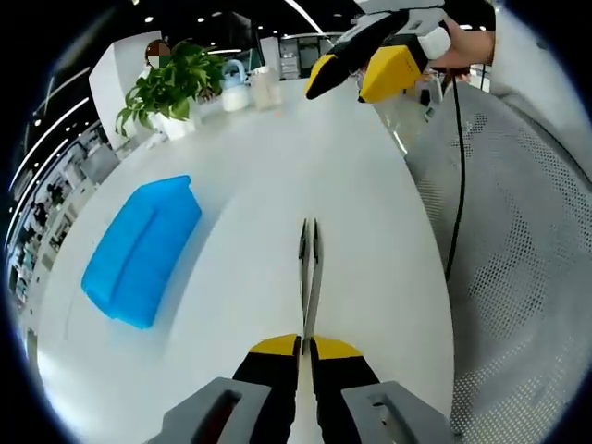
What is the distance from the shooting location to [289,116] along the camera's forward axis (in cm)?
41.5

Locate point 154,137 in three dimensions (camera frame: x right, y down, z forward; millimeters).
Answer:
(-607, -409, 520)

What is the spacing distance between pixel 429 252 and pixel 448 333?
77 millimetres

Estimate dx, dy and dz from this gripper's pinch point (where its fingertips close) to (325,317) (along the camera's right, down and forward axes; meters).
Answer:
(0.010, -0.002, 0.018)

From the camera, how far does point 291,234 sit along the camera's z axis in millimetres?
183

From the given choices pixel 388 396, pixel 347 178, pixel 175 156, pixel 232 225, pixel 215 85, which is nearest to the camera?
pixel 388 396

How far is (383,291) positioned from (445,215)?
118 mm

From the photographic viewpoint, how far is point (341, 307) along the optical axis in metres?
0.137

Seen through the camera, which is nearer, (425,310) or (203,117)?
(425,310)

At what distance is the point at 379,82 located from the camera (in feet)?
0.262

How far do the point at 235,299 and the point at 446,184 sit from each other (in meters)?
0.247

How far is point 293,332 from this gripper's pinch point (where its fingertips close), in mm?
20

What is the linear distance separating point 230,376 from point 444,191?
0.894 ft

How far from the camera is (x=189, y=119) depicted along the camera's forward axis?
1.521ft

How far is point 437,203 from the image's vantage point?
0.187 m

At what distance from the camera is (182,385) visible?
0.330 ft

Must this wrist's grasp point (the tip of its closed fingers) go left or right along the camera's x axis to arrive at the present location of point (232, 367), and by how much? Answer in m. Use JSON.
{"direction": "left", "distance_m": 0.058}

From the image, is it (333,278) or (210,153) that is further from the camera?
(210,153)

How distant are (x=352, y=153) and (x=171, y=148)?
52.0 cm

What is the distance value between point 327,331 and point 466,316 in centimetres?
12.3

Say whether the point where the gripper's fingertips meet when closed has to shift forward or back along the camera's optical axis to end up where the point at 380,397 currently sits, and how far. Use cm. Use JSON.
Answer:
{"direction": "back", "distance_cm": 7.0}

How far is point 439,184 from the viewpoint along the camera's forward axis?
0.186 meters

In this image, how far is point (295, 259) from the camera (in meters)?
0.166

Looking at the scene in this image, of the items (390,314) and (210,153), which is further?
(210,153)

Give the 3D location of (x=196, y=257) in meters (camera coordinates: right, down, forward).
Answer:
(-0.113, 0.019, 0.177)

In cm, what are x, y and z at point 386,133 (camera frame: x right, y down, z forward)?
(15.4, -20.5, 31.5)

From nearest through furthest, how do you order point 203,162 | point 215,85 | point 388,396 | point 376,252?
point 388,396
point 376,252
point 203,162
point 215,85
